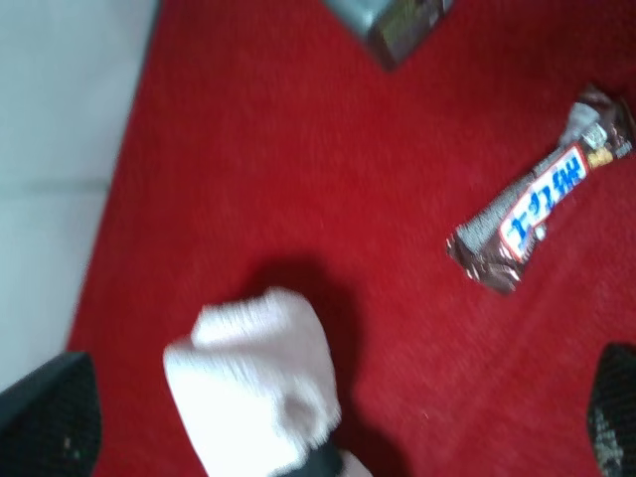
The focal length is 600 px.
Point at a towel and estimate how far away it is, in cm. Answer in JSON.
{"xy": [250, 378], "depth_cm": 30.6}
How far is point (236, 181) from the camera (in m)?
0.385
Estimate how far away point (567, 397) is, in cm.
35.5
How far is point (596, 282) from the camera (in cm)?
34.7
